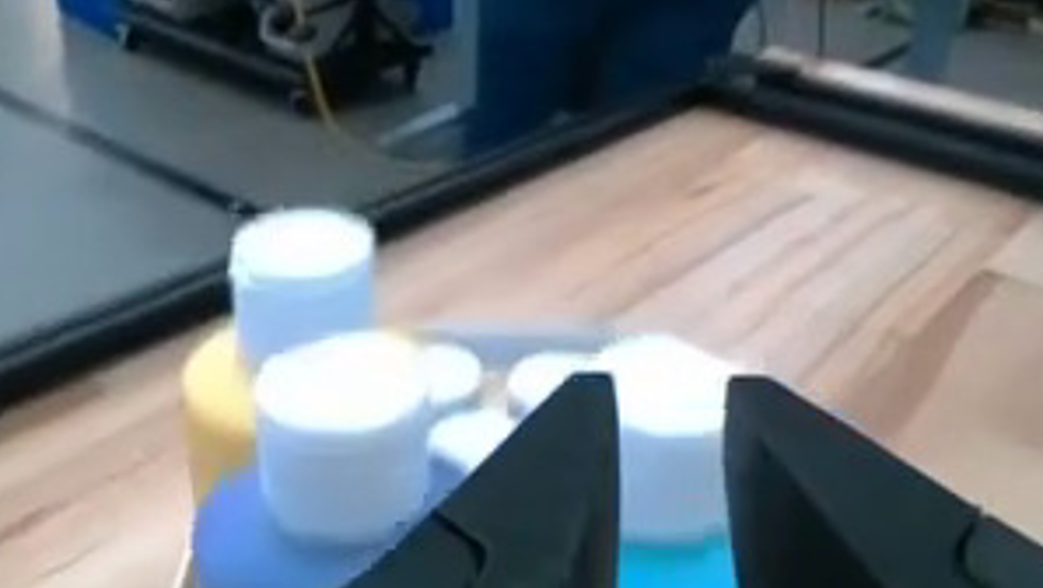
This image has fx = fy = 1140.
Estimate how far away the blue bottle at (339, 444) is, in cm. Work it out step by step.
Physical size ≈ 4.8 cm
Endpoints: (197, 578), (419, 370)
Size in the image = sqrt((419 - 197)^2 + (578 - 370)^2) = 304 px
Distance = focal length * physical size / size in the image = 1140 * 4.8 / 304 = 18.0 cm
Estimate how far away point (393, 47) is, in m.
3.340
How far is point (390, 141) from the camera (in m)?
3.013
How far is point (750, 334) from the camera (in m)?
0.532
